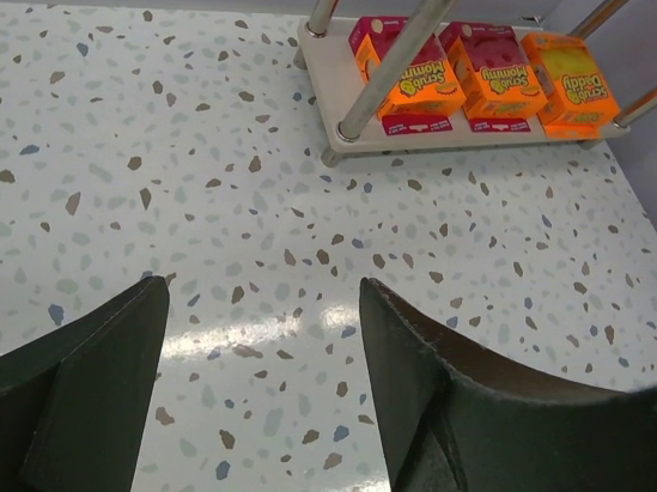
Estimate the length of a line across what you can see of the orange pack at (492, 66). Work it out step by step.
Real span ≈ 14.0 cm
Opposite edges: (477, 23), (510, 118)
Span in pixels = √((510 − 477)² + (118 − 23)²) = 101 px
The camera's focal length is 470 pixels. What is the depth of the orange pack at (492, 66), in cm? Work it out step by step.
Distance = focal length × real span ÷ span in pixels = 470 × 14.0 ÷ 101 = 65.1 cm
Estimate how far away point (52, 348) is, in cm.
8.8
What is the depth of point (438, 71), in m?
0.575
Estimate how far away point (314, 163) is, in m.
0.596
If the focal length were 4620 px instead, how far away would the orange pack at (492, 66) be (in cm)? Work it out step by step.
Distance = focal length × real span ÷ span in pixels = 4620 × 14.0 ÷ 101 = 640.4 cm
